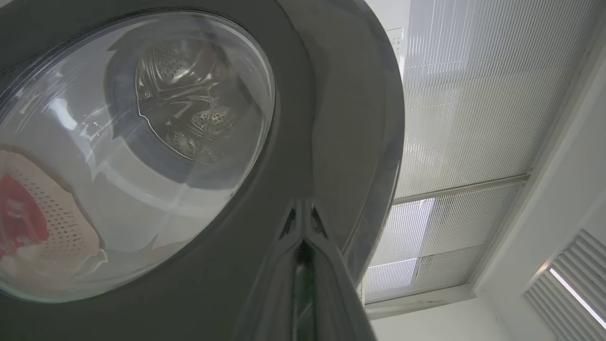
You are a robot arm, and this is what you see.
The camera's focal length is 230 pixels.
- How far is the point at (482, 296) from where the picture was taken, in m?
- Estimated at 2.33 metres.
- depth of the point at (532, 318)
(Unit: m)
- The camera is 1.83 metres from the point at (532, 318).
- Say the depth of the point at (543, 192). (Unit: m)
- 1.73 metres, roughly.
